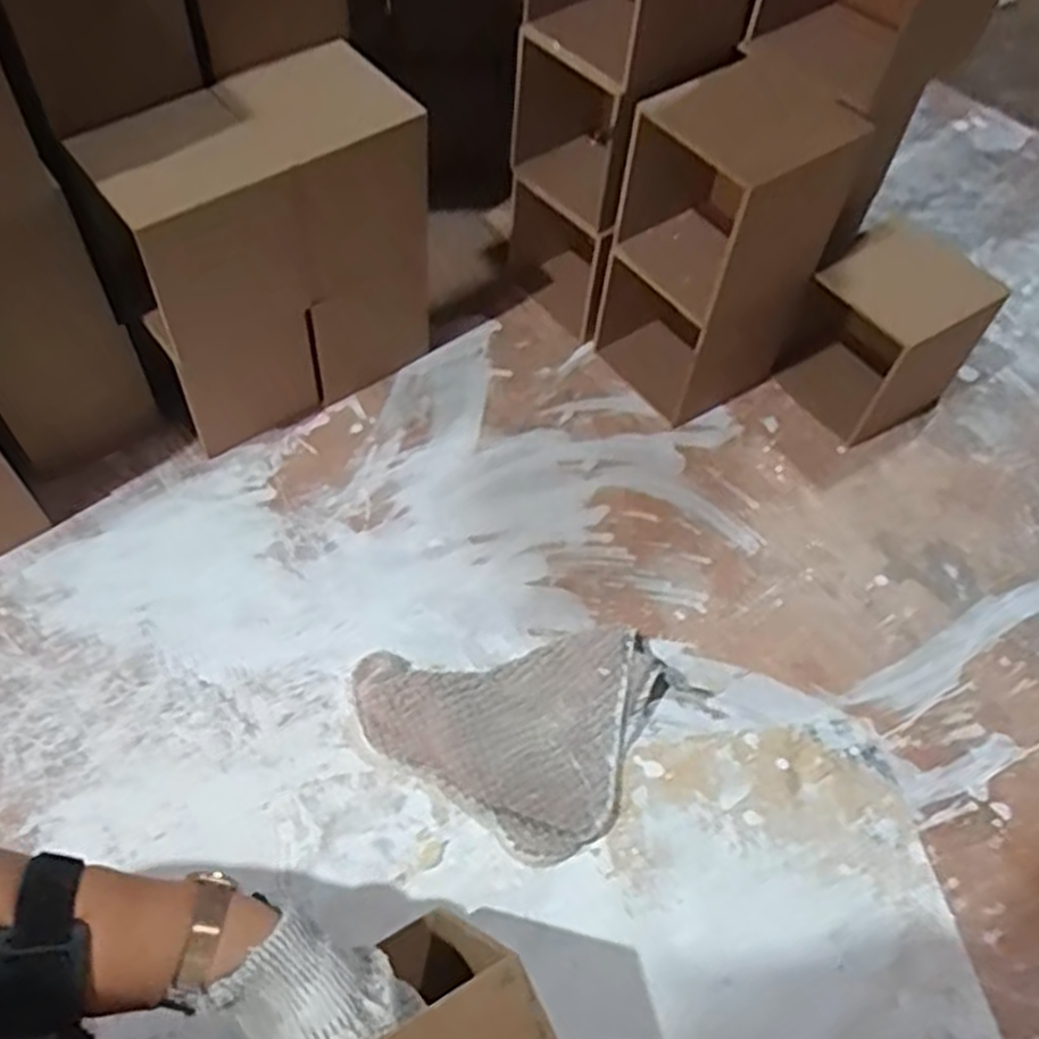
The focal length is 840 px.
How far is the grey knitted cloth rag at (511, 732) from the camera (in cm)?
55.0
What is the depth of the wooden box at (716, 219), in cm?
64.5
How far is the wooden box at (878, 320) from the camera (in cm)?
67.2
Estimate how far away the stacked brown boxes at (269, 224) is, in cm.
64.8
